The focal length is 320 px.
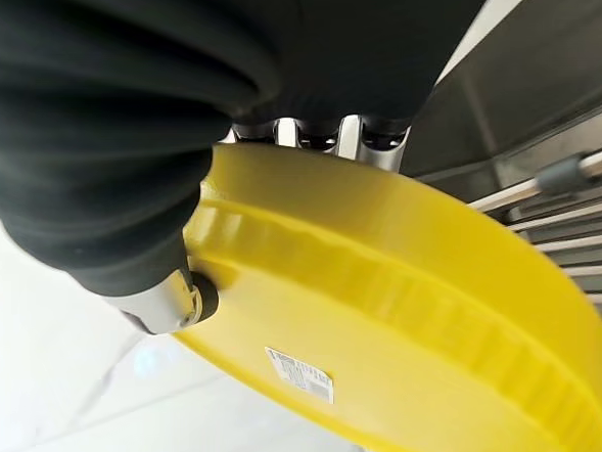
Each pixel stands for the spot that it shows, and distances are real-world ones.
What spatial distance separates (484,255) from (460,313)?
0.74 inches

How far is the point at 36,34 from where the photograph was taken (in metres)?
0.035

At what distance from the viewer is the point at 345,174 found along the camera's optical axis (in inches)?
3.93

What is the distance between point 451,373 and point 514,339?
2.0 centimetres

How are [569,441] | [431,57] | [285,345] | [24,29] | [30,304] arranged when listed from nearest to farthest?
[24,29] < [431,57] < [569,441] < [285,345] < [30,304]

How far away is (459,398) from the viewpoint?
0.107 m

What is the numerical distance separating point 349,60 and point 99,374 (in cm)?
43.7

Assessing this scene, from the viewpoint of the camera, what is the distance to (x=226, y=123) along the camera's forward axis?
63mm

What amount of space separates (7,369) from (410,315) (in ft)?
1.522

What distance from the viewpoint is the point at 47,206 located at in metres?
0.048

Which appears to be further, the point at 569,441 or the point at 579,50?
the point at 579,50

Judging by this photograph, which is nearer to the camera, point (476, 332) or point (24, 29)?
point (24, 29)

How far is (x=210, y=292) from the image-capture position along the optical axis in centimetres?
12.2

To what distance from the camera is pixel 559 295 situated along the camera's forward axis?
0.103m

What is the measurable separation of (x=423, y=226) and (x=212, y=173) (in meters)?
0.069

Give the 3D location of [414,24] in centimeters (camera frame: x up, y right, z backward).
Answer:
(3.6, 2.0, -6.2)

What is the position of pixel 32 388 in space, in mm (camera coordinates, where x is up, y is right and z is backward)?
(-188, -312, -341)

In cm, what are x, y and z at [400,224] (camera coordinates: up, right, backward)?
(0.0, 2.9, -9.6)

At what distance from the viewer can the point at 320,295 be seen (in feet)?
0.313

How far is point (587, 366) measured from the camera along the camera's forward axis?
100 millimetres

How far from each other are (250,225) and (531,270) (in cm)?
8.6

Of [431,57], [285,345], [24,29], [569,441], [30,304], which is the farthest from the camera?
[30,304]

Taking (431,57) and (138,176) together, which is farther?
(431,57)
